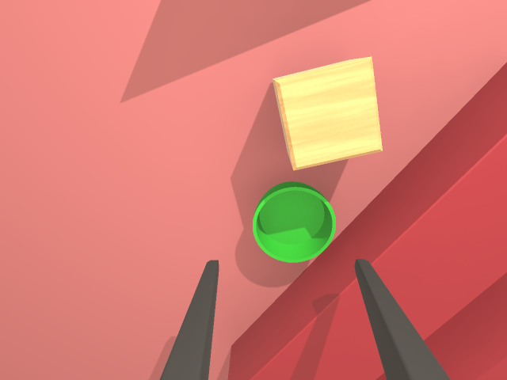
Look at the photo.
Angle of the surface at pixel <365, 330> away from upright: 90 degrees
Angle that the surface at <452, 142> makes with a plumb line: 0 degrees
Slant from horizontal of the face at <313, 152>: 0 degrees
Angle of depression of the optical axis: 71 degrees
